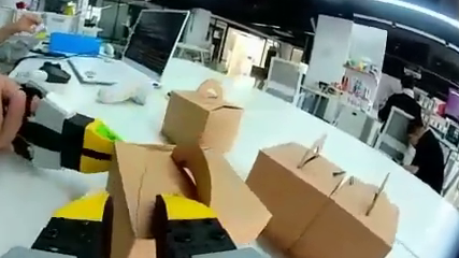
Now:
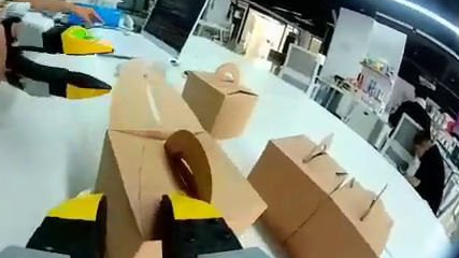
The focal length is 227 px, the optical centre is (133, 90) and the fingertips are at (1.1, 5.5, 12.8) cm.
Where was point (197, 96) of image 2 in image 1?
[181, 115]
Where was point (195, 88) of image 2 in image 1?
[178, 108]
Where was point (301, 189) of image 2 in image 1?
[299, 195]
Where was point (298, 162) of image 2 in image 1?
[292, 169]
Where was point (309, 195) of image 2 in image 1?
[308, 199]
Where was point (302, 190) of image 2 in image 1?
[300, 196]
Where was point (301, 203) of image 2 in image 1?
[301, 210]
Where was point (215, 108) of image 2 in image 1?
[200, 124]
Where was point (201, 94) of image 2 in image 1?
[185, 112]
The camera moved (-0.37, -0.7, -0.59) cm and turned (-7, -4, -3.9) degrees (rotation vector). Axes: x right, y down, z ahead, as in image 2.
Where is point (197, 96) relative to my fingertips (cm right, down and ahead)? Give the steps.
Same point in image 1: (181, 115)
Lens distortion: small
Corrected for the turn = (181, 115) rotated by (7, 4, 3.9) degrees = (197, 91)
Parallax in y = 91 - 96 = -5 px, too small to triangulate
Depth by eye ≈ 36.8 cm
Right of the camera ≈ 10.6 cm
Down from the camera ≈ 1.0 cm
From the fingertips = (right, down, depth) - fingertips = (10.6, 1.0, 36.8) - (1.1, 5.5, 12.8) = (9.5, -4.5, 24.0) cm
Between the fingers? no
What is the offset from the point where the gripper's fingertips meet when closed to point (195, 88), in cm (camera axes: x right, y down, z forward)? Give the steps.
Same point in image 1: (178, 108)
Lens distortion: small
Corrected for the turn = (178, 108) rotated by (7, 4, 3.9) degrees = (194, 84)
Parallax in y = 84 - 88 = -4 px, too small to triangulate
Depth by eye ≈ 37.2 cm
Right of the camera ≈ 10.3 cm
Down from the camera ≈ -0.2 cm
From the fingertips = (right, down, depth) - fingertips = (10.3, -0.2, 37.2) - (1.1, 5.5, 12.8) = (9.2, -5.7, 24.4) cm
Between the fingers? no
